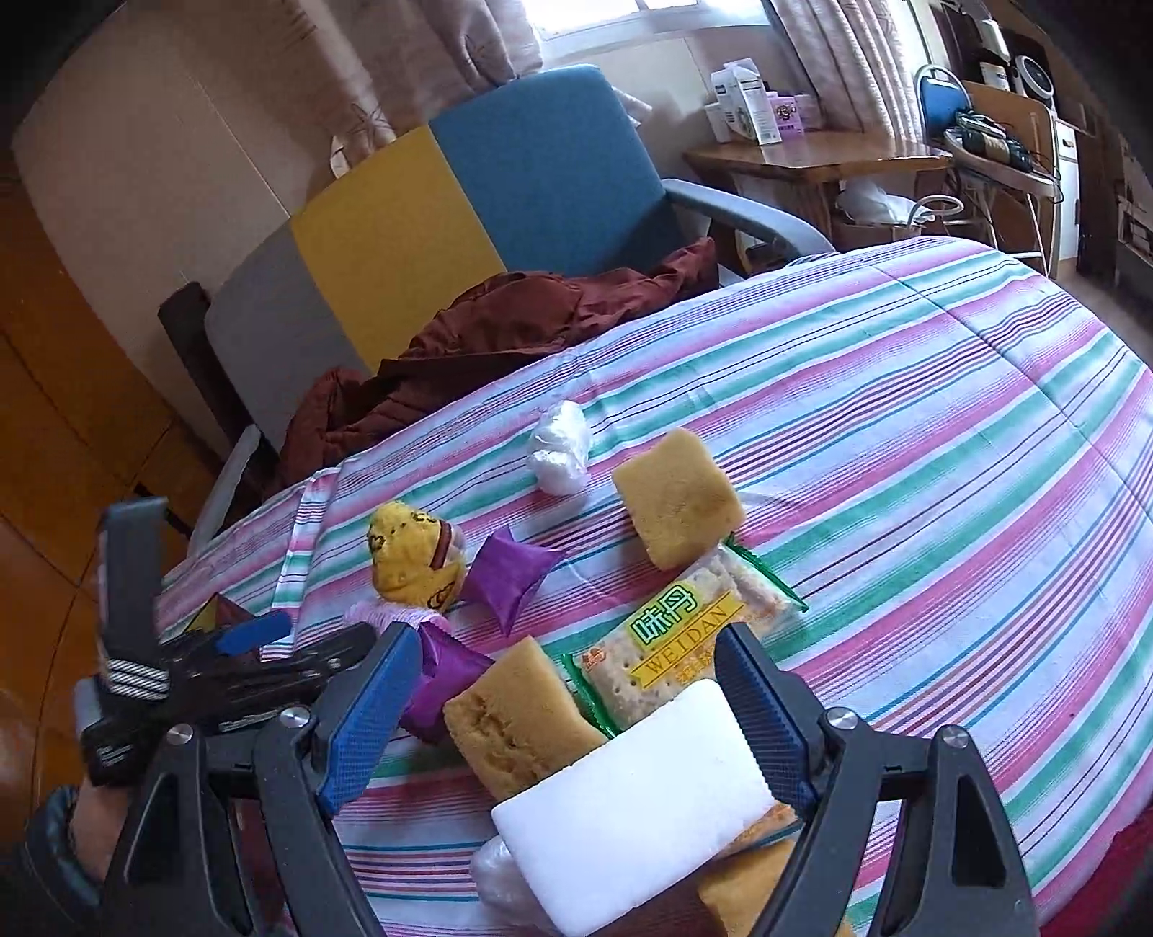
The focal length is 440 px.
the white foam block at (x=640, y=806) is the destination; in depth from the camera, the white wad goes closer
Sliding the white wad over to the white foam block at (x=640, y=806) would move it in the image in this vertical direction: down.
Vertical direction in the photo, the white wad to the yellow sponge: down.
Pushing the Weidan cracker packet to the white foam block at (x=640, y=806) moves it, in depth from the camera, closer
